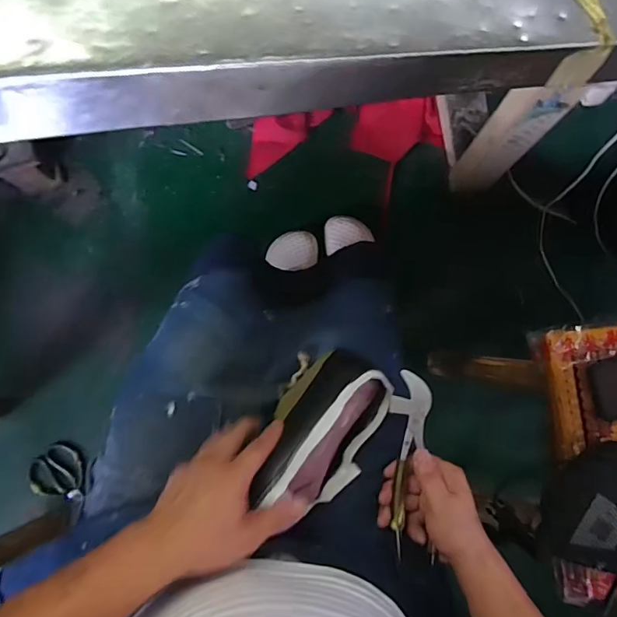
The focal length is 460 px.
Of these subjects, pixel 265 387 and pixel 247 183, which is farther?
pixel 247 183

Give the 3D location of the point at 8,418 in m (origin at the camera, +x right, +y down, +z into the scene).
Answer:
(-0.599, 0.227, 0.993)

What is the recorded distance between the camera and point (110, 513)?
460 millimetres

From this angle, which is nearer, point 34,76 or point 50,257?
point 34,76

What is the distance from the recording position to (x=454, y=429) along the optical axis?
3.247ft

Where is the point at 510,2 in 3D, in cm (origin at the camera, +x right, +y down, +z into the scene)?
(18.0, -26.9, 39.6)

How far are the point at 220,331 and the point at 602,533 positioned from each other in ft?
1.66

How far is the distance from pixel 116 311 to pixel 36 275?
19.4 cm

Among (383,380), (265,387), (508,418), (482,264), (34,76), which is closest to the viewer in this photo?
(34,76)

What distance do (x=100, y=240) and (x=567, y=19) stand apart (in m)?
0.92

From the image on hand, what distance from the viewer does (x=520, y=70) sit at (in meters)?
0.41

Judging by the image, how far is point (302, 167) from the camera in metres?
1.06

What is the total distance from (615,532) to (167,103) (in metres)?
0.65

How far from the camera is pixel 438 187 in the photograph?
3.350ft

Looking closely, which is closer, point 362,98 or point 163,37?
point 163,37

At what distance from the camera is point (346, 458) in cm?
48.9

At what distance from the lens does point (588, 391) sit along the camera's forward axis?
0.57m

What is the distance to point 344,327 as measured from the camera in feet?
1.86

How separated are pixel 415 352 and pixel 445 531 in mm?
621

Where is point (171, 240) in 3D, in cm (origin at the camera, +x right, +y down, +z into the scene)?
(-28.6, -14.4, 102.6)

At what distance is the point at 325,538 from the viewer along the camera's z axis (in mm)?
471

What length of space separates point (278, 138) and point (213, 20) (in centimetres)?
67.5

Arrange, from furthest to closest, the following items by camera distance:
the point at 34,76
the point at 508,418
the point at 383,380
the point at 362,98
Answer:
1. the point at 508,418
2. the point at 383,380
3. the point at 362,98
4. the point at 34,76
